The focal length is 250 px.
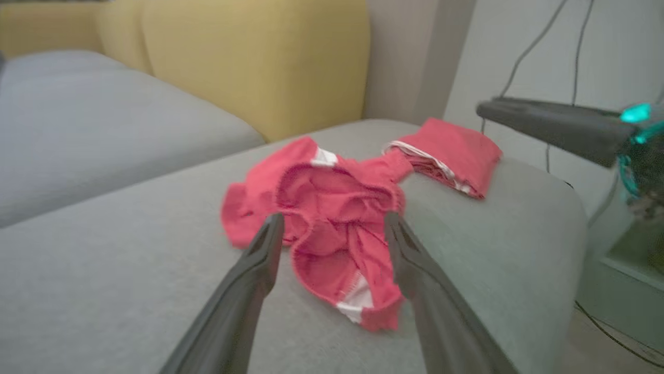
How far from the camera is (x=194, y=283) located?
213 mm

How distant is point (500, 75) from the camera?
2.409 ft

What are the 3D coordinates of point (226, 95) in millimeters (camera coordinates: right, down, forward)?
(-332, -319, 781)

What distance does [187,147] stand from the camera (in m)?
0.533

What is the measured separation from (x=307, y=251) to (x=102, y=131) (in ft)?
1.922

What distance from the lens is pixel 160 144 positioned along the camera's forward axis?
0.518 metres

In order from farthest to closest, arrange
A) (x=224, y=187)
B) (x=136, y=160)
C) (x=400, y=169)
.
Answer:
(x=136, y=160) > (x=224, y=187) > (x=400, y=169)

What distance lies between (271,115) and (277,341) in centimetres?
59.8

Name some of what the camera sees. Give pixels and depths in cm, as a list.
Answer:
- garment (332, 203): 23.5 cm

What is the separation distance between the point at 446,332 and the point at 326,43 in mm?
671

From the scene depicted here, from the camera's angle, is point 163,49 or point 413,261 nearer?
point 413,261

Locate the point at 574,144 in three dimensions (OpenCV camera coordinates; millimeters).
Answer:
(169, -38, 170)

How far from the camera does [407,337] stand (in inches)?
7.83

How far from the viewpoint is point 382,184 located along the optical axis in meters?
0.223

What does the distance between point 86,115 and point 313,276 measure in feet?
2.444

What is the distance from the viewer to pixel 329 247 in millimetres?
226

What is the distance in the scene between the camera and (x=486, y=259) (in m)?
0.275
